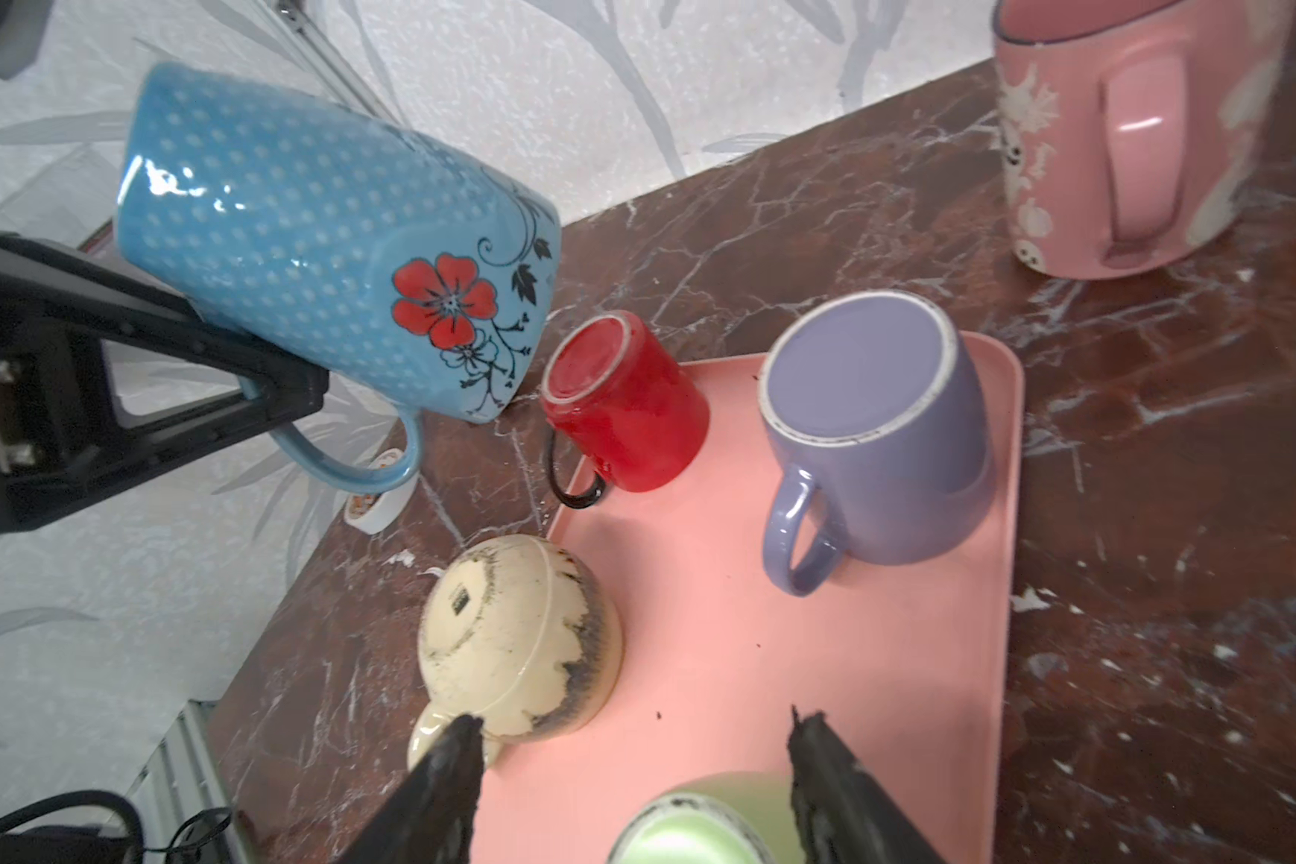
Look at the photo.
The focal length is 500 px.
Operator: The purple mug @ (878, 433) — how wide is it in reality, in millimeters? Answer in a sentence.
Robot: Measured across, the purple mug @ (878, 433) comes to 81 millimeters.
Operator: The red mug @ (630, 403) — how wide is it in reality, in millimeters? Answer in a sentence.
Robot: Measured across, the red mug @ (630, 403) comes to 95 millimeters.
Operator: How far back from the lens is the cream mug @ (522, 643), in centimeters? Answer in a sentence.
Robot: From the lens, the cream mug @ (522, 643) is about 23.9 centimeters away.
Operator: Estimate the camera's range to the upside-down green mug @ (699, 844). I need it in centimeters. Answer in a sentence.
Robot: The upside-down green mug @ (699, 844) is at a depth of 12.8 centimeters.
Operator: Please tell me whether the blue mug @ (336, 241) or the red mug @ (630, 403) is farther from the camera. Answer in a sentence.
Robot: Seen from the camera, of the blue mug @ (336, 241) and the red mug @ (630, 403) the further one is the red mug.
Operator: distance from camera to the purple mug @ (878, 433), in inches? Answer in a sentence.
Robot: The purple mug @ (878, 433) has a depth from the camera of 7.0 inches.
